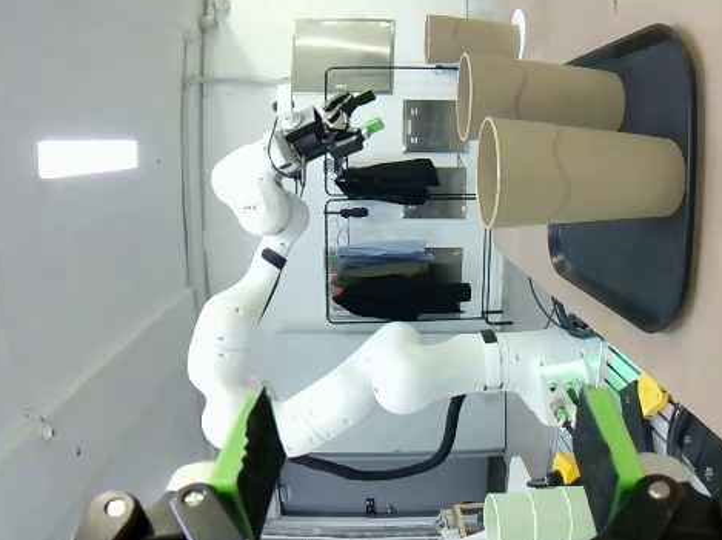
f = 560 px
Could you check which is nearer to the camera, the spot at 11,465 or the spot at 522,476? the spot at 522,476
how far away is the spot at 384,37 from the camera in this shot ~4.06 m
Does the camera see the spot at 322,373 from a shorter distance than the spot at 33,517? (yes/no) no
